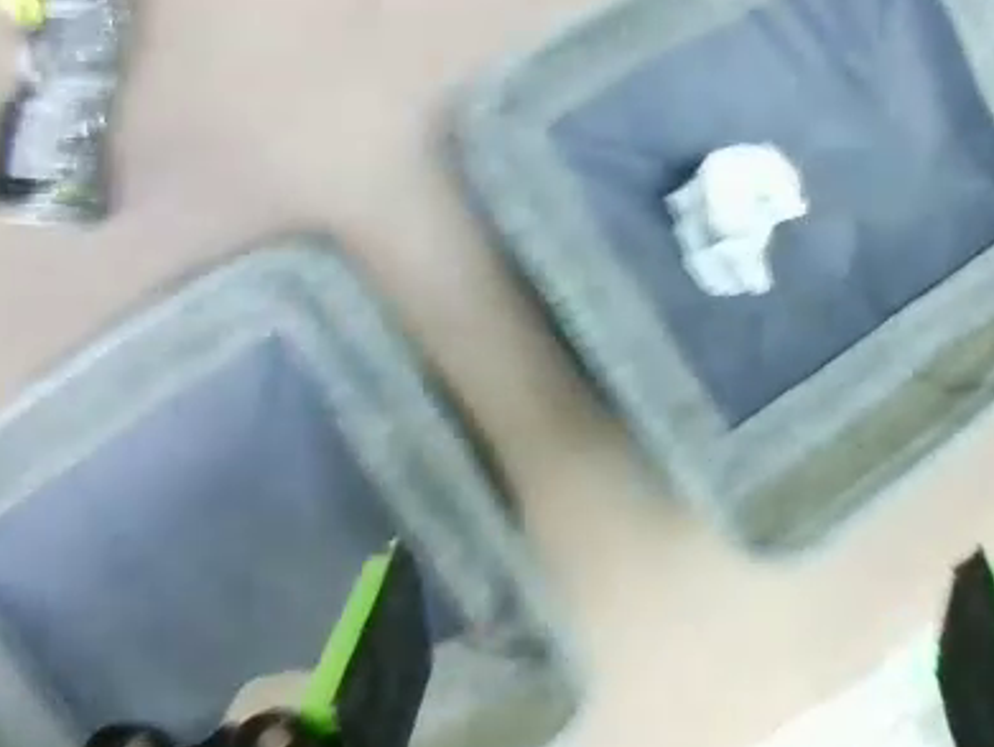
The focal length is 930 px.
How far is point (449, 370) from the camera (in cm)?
39.0
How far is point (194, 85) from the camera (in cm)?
34.3
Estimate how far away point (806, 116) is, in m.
0.409
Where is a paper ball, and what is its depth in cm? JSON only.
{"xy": [735, 217], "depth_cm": 35.3}
